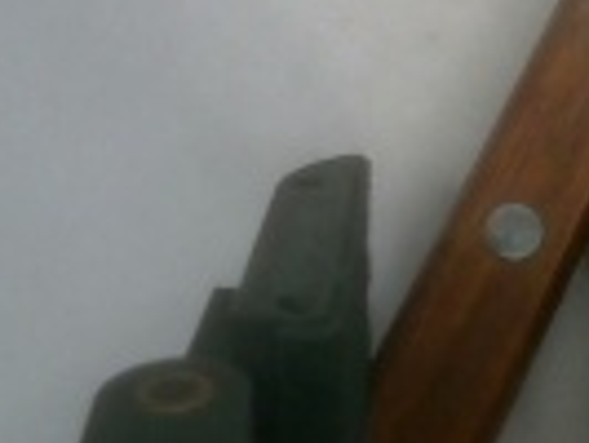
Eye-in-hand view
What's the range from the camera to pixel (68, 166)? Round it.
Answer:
12 cm
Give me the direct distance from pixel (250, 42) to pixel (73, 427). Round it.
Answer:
5 cm
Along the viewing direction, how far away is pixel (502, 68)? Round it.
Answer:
11 cm
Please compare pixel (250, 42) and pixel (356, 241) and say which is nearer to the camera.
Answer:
Pixel (356, 241)
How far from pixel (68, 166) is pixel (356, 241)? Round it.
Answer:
5 cm
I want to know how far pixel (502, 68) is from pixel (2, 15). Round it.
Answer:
7 cm
